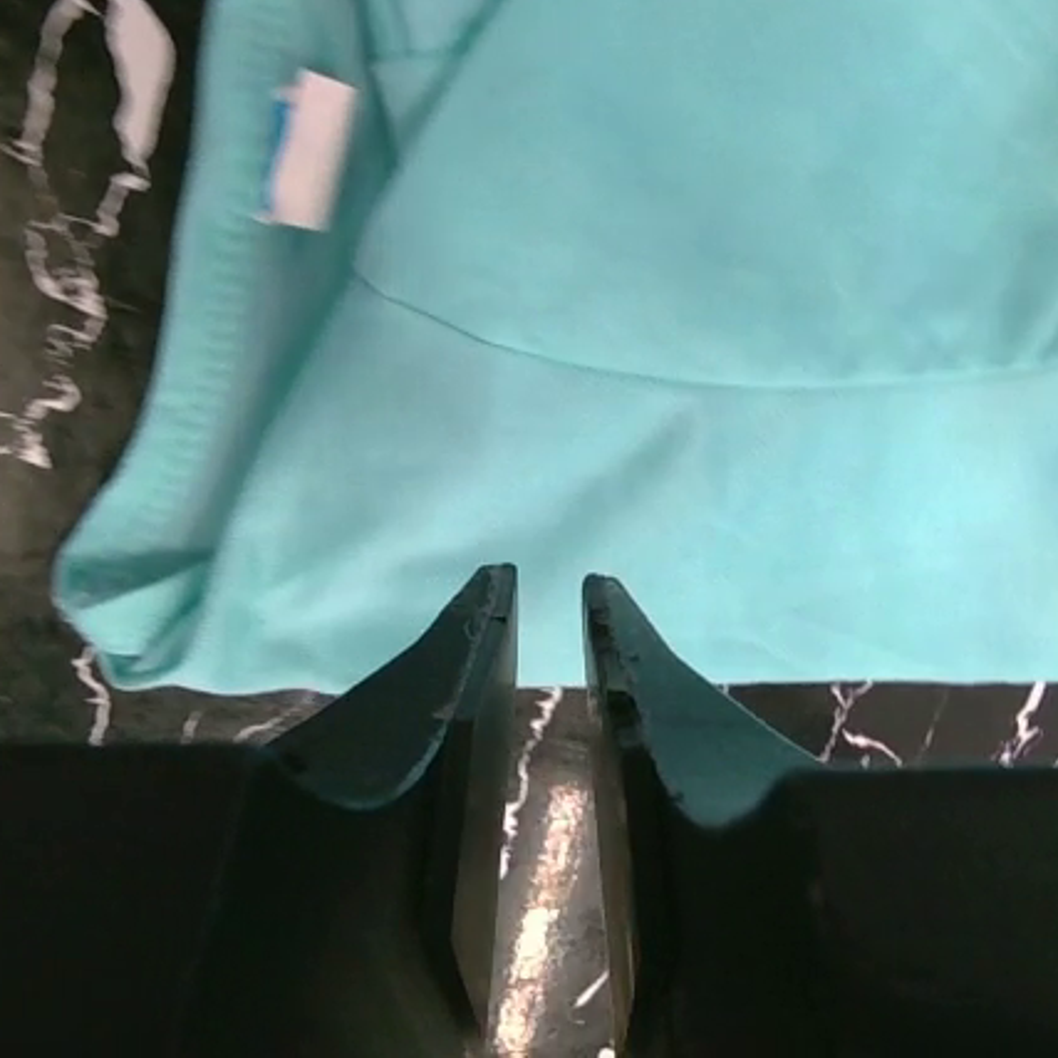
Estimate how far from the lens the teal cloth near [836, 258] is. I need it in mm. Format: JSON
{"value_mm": 202}
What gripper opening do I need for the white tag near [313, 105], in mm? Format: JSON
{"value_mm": 12}
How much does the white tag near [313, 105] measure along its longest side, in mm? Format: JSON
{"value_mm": 25}
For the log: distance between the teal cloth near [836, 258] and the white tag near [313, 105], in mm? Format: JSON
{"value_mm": 108}
